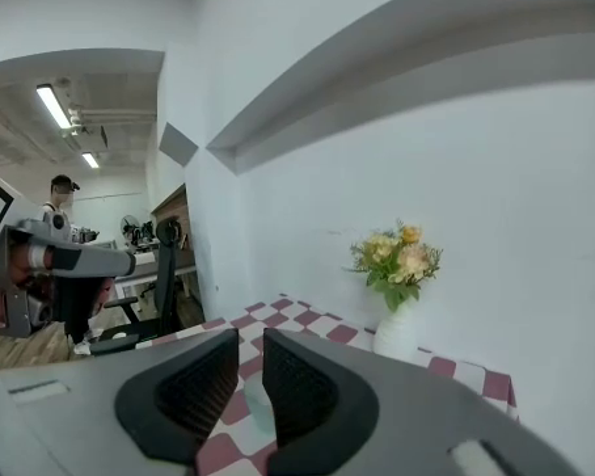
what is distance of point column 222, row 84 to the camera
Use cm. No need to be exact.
About 65cm.
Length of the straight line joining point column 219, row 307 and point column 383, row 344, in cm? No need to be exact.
They're about 84cm apart.
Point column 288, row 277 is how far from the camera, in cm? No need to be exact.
Depth: 82cm.
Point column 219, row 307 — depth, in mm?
Estimated at 979mm.
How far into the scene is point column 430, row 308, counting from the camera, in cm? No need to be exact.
Point column 430, row 308 sits about 44cm away.
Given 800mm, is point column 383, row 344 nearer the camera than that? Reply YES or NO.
YES
